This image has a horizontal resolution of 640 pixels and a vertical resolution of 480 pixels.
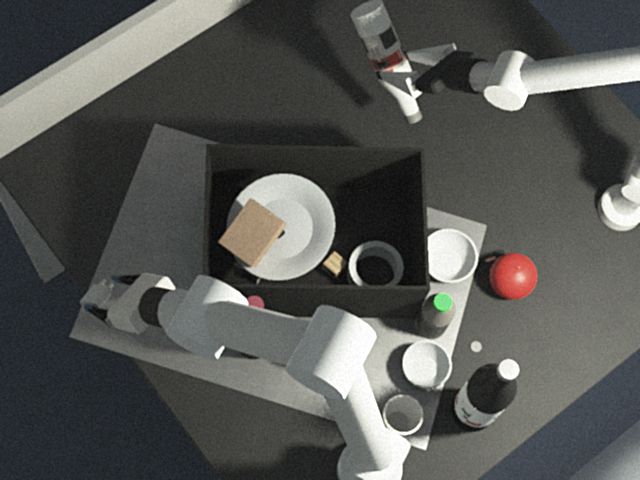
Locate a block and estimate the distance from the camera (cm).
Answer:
(334,265), 206.9 cm

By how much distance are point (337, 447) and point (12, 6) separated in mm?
1652

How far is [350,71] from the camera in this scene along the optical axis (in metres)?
2.25

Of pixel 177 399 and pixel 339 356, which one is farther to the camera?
pixel 177 399

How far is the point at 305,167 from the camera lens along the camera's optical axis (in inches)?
81.52

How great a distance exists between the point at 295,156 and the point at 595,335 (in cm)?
63.5

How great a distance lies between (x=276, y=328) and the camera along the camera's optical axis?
1477 millimetres

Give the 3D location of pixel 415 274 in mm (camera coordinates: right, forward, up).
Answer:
(170, 2053, -62)

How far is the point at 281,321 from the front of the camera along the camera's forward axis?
4.867 ft

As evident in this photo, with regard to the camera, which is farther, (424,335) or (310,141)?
(310,141)

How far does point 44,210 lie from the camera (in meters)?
2.11

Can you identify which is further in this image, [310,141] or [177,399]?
[310,141]

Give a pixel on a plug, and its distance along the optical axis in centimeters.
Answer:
(98, 294), 176.2 centimeters

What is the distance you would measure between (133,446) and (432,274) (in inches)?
37.40

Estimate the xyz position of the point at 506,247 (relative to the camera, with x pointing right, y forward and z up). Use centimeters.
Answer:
(34.7, 214.0, -1.4)

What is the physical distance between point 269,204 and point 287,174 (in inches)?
2.43

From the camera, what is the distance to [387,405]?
1.94 meters

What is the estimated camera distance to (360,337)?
1.42 metres

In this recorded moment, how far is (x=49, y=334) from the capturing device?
2.73 m
